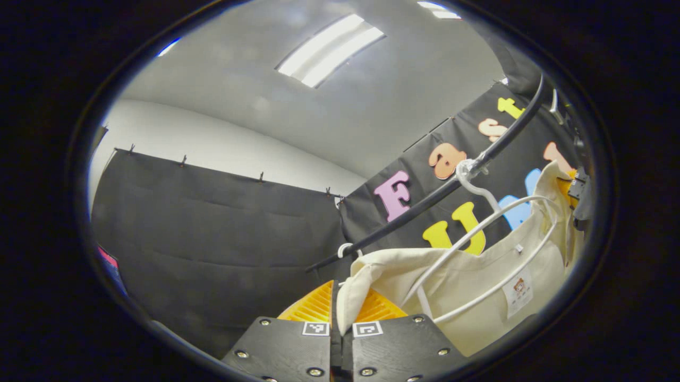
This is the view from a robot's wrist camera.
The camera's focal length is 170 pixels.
the spot at pixel 460,198 depth estimate (meters) = 0.74
depth separation the spot at pixel 318,252 to the spot at pixel 283,199 (meters) = 0.19
the spot at pixel 448,130 observed depth (meters) = 0.96
depth at the spot at pixel 333,227 (meters) = 1.30
spatial distance the spot at pixel 333,227 to the spot at pixel 460,198 (meters) = 0.94
the spot at pixel 387,182 camera range (meters) = 1.25
